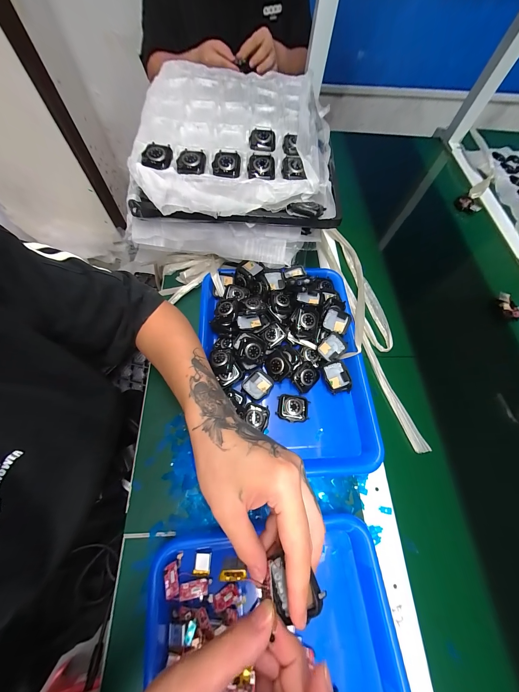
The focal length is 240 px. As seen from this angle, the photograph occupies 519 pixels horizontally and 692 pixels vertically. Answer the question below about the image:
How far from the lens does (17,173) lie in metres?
0.864

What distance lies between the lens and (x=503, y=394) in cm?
79.5

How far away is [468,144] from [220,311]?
2.733 feet

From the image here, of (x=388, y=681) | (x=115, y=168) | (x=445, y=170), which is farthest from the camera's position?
(x=115, y=168)

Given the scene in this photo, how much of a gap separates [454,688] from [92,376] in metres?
0.549

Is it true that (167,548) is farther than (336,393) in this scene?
No

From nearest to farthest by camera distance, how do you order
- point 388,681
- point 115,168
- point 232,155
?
point 388,681 → point 232,155 → point 115,168

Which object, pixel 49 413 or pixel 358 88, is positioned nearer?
pixel 49 413

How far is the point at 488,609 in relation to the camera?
320 mm

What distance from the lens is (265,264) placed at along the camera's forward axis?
422 millimetres

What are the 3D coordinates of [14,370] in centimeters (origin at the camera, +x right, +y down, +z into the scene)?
(-21.9, 2.2, 21.5)

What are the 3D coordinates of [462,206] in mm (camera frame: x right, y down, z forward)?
(472, -323, 560)

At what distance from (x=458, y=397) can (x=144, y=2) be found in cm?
169.1

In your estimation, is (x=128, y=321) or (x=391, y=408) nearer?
(x=128, y=321)

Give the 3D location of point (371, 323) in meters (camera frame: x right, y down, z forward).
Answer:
(0.200, -0.040, 0.431)

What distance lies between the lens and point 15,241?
0.718 feet

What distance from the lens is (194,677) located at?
0.455ft

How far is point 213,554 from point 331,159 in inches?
23.00

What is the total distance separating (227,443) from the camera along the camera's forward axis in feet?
0.614

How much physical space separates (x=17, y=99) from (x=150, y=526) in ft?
4.376

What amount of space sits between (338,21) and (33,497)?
129.5 centimetres

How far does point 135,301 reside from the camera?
0.970ft

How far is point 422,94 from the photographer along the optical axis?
1.037 metres
